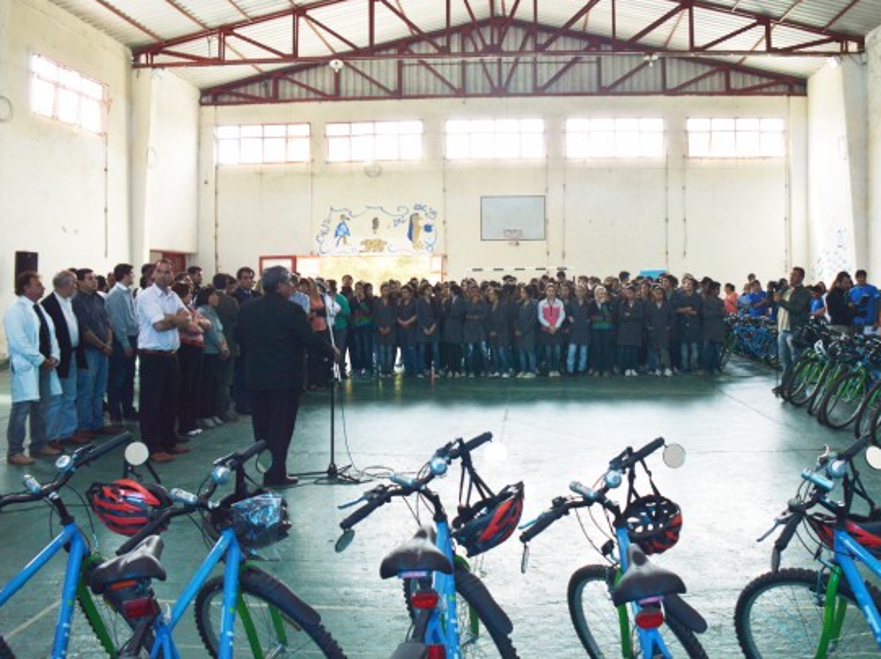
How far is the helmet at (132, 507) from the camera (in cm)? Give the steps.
Edge pixels: (89, 503), (167, 503)
Real span: about 26.3 cm
Span in pixels = 167 - 89 = 78 px
Focal length: about 820 px
Depth = focal length * real span / span in pixels = 820 * 26.3 / 78 = 276.5 cm
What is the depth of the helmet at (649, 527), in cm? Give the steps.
Edge pixels: (653, 494), (653, 554)
Real span: about 21.8 cm
Span in pixels = 554 - 494 = 60 px
Depth = focal length * real span / span in pixels = 820 * 21.8 / 60 = 297.9 cm
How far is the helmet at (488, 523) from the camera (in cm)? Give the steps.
Edge pixels: (452, 534), (524, 499)
Real span: about 28.7 cm
Span in pixels = sqrt((524 - 452)^2 + (534 - 499)^2) = 80 px
Depth = focal length * real span / span in pixels = 820 * 28.7 / 80 = 294.2 cm
